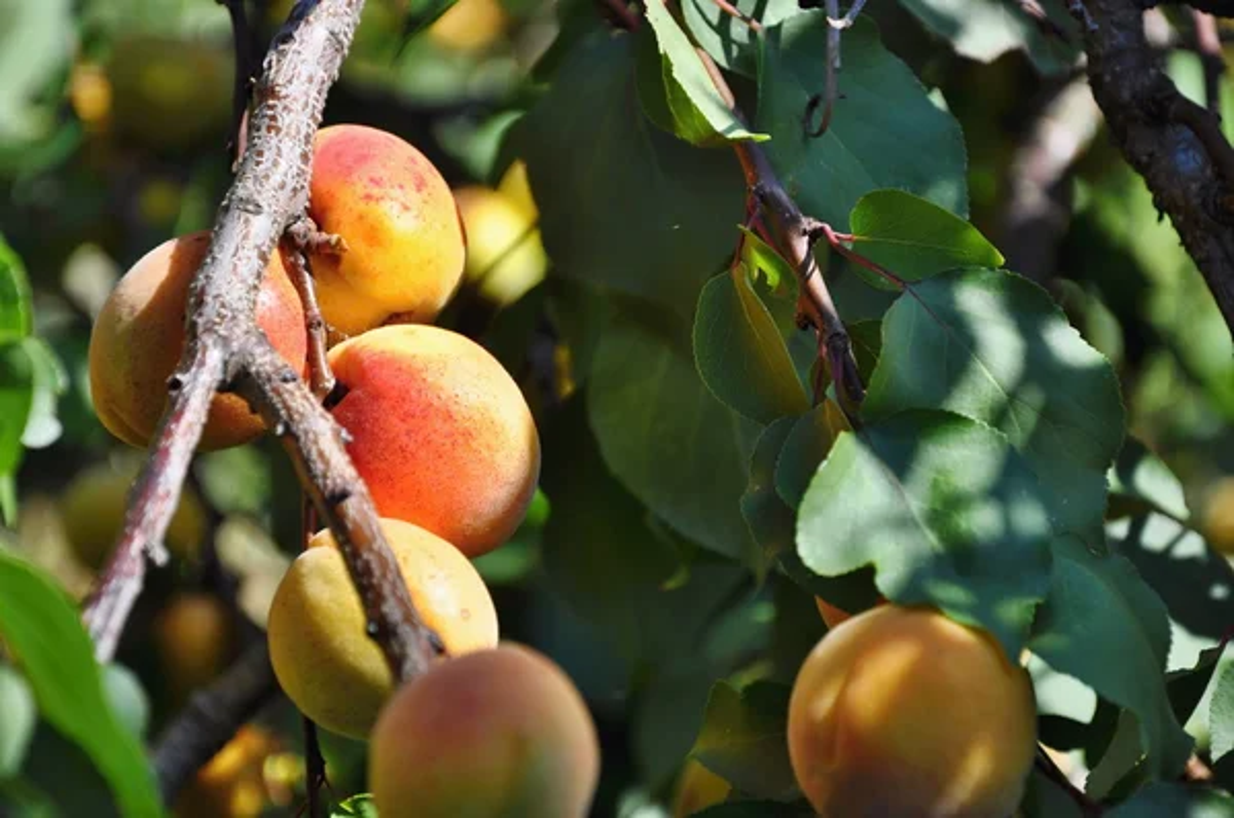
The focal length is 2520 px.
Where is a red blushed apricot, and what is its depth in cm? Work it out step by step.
Position in the image: (439, 432)
Endpoints: (365, 333), (511, 533)
Apparent span = sqrt((511 - 365)**2 + (533 - 333)**2) = 248 px
Actual span ~ 4.9 cm
Distance = focal length * actual span / apparent span = 2520 * 4.9 / 248 = 49.8 cm
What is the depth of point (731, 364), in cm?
51.4
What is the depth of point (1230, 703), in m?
0.506
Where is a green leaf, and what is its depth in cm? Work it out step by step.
Position in the image: (626, 183)
Endpoints: (558, 72), (696, 303)
Apparent span = sqrt((696 - 558)**2 + (303 - 72)**2) = 269 px
Actual span ~ 6.7 cm
Distance = focal length * actual span / apparent span = 2520 * 6.7 / 269 = 62.8 cm
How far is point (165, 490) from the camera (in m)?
0.407
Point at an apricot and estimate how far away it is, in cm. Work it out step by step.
Position in the image: (338, 623)
Endpoints: (274, 673), (474, 568)
Apparent span = sqrt((474 - 274)**2 + (673 - 568)**2) = 226 px
Actual span ~ 4.0 cm
Distance = focal length * actual span / apparent span = 2520 * 4.0 / 226 = 44.6 cm
